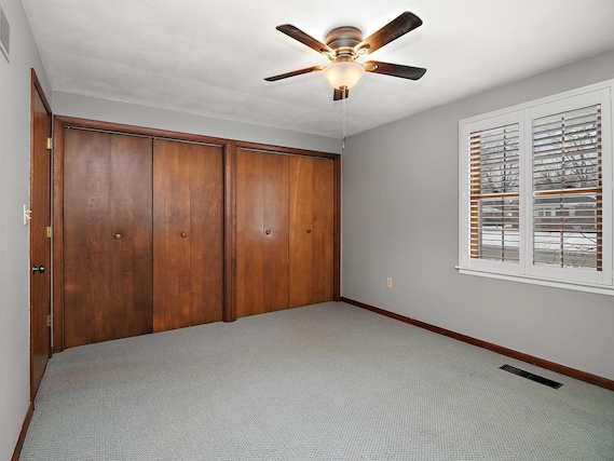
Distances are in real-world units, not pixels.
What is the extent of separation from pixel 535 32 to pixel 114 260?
13.0 ft

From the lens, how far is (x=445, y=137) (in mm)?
3749

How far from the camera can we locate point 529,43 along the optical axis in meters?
2.49

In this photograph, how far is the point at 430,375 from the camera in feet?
9.22

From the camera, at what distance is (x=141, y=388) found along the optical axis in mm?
2494

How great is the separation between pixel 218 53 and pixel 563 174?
2.83 meters

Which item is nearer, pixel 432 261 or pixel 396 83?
pixel 396 83

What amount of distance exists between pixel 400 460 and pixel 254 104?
10.7 feet

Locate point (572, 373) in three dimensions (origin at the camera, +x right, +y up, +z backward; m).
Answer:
(2.07, -1.11, -2.82)

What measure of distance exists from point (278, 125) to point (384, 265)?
7.31ft

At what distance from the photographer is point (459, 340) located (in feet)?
11.9

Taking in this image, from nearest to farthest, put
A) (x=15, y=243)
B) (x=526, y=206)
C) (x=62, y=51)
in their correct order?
1. (x=15, y=243)
2. (x=62, y=51)
3. (x=526, y=206)

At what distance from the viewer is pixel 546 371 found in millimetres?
2910

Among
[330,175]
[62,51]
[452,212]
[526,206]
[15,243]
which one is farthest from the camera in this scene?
[330,175]

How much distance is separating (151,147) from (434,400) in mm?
3486

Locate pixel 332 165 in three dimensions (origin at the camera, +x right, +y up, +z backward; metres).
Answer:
(0.37, 0.95, -5.15)

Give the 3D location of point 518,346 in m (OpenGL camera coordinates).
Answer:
(1.86, -1.02, -3.17)

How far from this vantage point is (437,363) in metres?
3.05

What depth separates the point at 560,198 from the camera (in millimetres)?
2874

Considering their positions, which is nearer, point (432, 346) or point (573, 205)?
point (573, 205)

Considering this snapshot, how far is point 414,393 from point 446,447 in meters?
0.59

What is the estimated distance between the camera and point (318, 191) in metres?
4.99

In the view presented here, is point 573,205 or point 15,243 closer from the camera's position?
point 15,243
